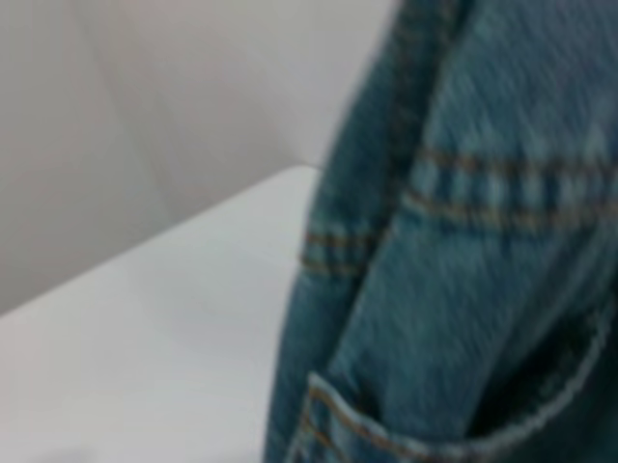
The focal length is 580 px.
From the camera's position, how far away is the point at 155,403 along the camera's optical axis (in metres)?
0.403

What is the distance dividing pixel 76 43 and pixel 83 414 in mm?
725

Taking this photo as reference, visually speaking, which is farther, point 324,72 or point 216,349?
point 324,72

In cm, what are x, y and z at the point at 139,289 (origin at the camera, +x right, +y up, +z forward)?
(-17.3, -5.6, 57.9)

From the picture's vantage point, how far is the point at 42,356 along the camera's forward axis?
20.34 inches

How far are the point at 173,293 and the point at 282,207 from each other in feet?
0.539

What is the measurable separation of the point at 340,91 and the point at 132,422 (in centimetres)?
40.1

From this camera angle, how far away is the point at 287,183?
2.352ft

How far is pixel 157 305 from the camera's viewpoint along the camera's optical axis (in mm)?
536

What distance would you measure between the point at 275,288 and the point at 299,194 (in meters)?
0.205

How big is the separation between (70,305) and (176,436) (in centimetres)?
28.5

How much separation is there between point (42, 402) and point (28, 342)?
12.1cm

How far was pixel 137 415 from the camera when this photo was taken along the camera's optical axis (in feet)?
1.305

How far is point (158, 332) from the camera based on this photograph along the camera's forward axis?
491 millimetres

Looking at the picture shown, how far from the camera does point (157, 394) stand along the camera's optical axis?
412 mm

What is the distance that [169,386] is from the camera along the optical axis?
41.6 centimetres

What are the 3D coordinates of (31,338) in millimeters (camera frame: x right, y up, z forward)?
(-268, -99, 556)

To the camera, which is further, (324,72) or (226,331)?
(324,72)

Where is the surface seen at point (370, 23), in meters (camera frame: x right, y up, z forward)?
(0.052, 0.199, 0.557)

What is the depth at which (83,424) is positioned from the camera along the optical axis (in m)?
0.408
